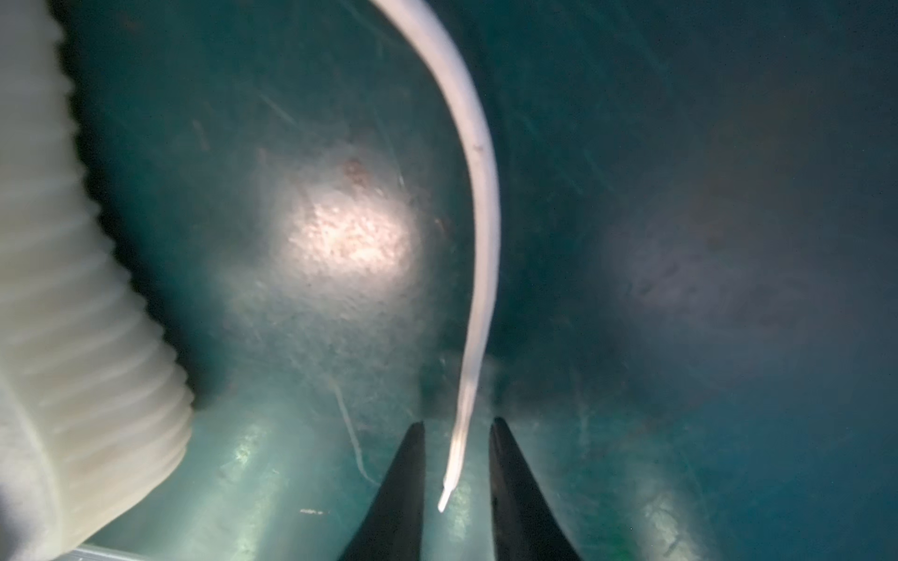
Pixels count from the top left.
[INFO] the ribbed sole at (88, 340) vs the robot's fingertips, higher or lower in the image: Higher.
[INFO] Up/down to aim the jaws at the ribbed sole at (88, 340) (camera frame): Up.
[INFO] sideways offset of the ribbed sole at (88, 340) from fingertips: 8.5 cm left.
